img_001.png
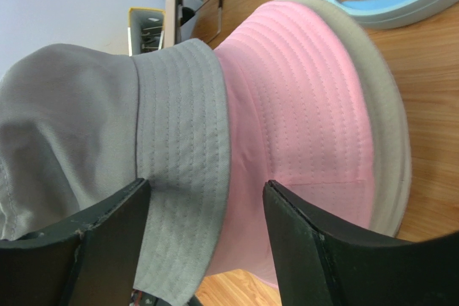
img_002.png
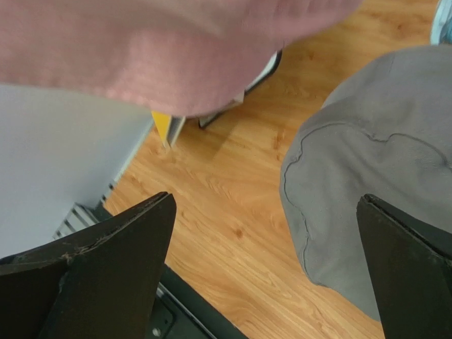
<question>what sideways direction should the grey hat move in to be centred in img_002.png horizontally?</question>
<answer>left</answer>
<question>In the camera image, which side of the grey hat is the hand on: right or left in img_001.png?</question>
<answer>right</answer>
